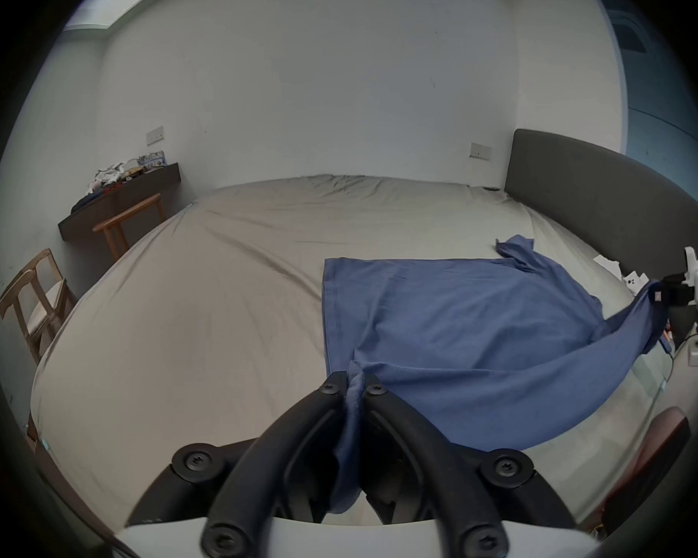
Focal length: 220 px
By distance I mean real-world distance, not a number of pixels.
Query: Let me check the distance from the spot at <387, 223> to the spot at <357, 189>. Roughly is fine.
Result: 41 cm
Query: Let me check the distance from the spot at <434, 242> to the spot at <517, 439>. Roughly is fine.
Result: 47 cm
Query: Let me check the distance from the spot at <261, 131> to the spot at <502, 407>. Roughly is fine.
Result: 147 cm
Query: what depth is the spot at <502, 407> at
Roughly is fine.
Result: 18 cm
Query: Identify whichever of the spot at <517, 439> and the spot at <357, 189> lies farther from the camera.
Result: the spot at <357, 189>
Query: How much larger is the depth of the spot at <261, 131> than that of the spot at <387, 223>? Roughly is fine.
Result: 39 cm
